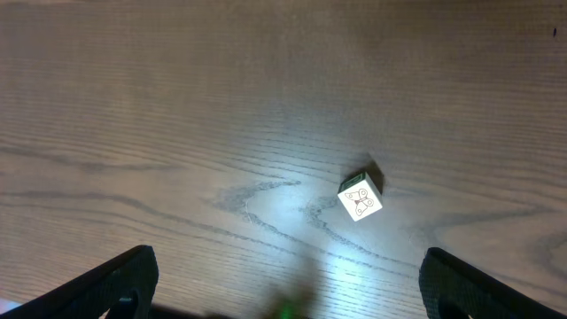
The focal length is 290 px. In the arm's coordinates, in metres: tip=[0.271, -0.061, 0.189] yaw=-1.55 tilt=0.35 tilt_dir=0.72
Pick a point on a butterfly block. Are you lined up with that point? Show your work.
Butterfly block: at (359, 194)
Going straight down, the gripper lands at: (331, 156)
Offset right in the picture ≈ 0.027 m
Offset up in the picture ≈ -0.028 m
Picture right, in the arm's axes = (cos(yaw), sin(yaw)) = (cos(-1.55), sin(-1.55)) = (0.021, -1.000)
Picture up, in the arm's axes = (-sin(yaw), cos(yaw)) = (1.000, 0.021)
Move = offset right × picture right + offset up × picture up = 0.027 × (0.021, -1.000) + (-0.028) × (1.000, 0.021) = (-0.027, -0.028) m
New position = tip + move = (0.271, -0.061) + (-0.027, -0.028) = (0.244, -0.089) m
Length of the move = √((-0.027)² + (-0.028)²) = 0.039 m
Lined up (within 0.02 m)? 0.039 ≥ 0.02, so no
